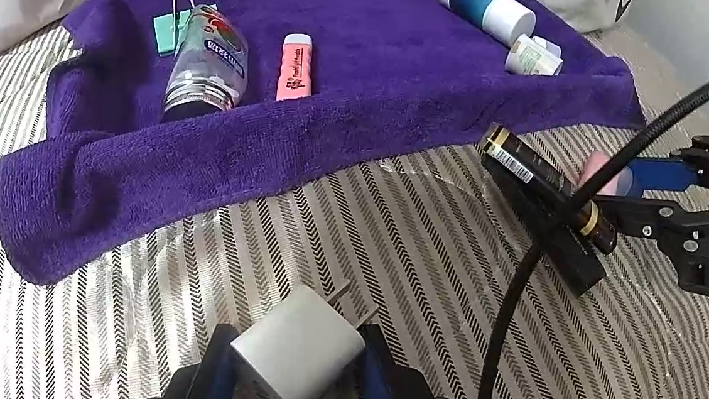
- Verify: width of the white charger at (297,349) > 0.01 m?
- yes
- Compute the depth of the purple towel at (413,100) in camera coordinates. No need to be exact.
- About 0.14 m.
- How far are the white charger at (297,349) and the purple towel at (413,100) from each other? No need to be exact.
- Around 0.11 m.
